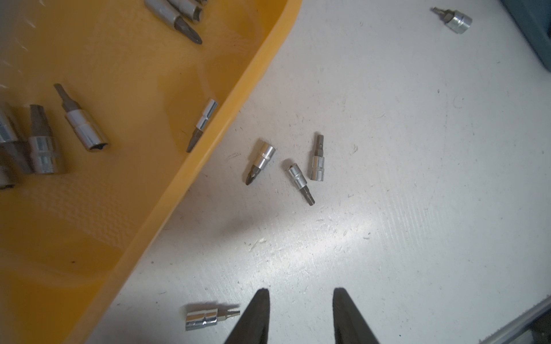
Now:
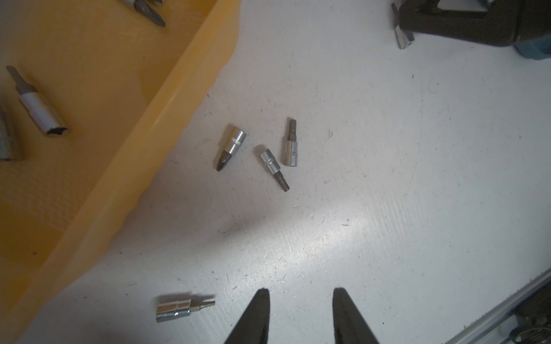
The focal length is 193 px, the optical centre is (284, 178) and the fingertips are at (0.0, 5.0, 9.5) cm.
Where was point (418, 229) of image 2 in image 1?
[437, 243]
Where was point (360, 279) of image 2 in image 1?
[379, 292]
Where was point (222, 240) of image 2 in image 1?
[248, 251]
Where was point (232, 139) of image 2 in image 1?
[262, 154]
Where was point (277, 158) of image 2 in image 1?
[304, 172]
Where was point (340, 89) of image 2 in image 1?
[367, 105]
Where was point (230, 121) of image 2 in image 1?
[259, 135]
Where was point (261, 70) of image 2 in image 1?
[290, 85]
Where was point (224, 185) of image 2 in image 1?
[252, 198]
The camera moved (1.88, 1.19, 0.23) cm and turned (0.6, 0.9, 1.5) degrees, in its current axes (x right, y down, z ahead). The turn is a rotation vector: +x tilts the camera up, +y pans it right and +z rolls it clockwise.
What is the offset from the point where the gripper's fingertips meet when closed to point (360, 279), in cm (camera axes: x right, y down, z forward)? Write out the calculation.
Match in image 1: (379, 292)
Lens distortion: small
With the camera's turn undone = (379, 292) rotated by (-0.6, -0.9, -1.5) degrees = (379, 291)
Disparity in x = 379 - 360 = 19 px
Pixels from centre = 379 - 284 = 95 px
Depth = (focal length × move right - pixels from centre × move ahead) / disparity = (193 × 1.88 - 95 × 0.23) / 19 = (362.84 - 21.85) / 19 = 340.99 / 19 = 17.9 cm
Right of the camera ≈ 7.0 cm
Down from the camera ≈ 8.7 cm
From the fingertips = (right, down, depth) - fingertips = (7.0, 8.7, 17.9) - (0.0, 5.0, 9.5) = (7.0, 3.7, 8.4) cm
If I closed now, would that point be between the fingertips? no
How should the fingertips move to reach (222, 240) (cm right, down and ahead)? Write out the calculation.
Match in image 1: (248, 251)
Lens distortion: small
With the camera's turn undone = (248, 251) rotated by (-0.6, -0.9, -1.5) degrees = (247, 255)
Disparity in x = 247 - 222 = 25 px
Pixels from centre = 247 - 284 = -37 px
Depth = (focal length × move right - pixels from centre × move ahead) / disparity = (193 × 1.88 - (-37) × 0.23) / 25 = (362.84 - (-8.51)) / 25 = 371.35 / 25 = 14.9 cm
Right of the camera ≈ -4.8 cm
Down from the camera ≈ 4.5 cm
From the fingertips = (right, down, depth) - fingertips = (-4.8, 4.5, 14.9) - (0.0, 5.0, 9.5) = (-4.8, -0.5, 5.4) cm
If I closed now, would that point be between the fingertips? no
